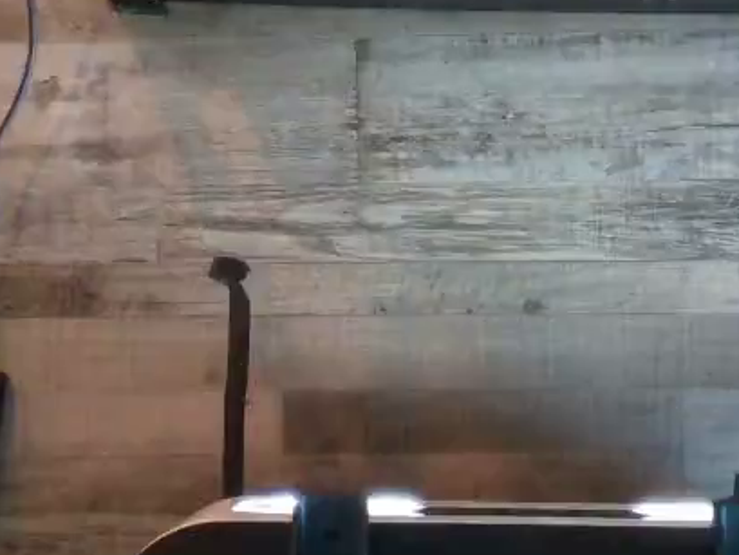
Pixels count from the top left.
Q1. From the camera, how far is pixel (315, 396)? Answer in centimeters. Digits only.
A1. 96.6

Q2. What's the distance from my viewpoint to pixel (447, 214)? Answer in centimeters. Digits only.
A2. 96.4

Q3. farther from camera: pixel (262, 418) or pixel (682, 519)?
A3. pixel (262, 418)

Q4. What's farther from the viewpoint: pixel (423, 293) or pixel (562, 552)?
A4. pixel (423, 293)

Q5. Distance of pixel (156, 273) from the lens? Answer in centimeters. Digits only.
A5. 98.5

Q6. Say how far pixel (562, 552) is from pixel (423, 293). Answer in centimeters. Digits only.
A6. 38.0

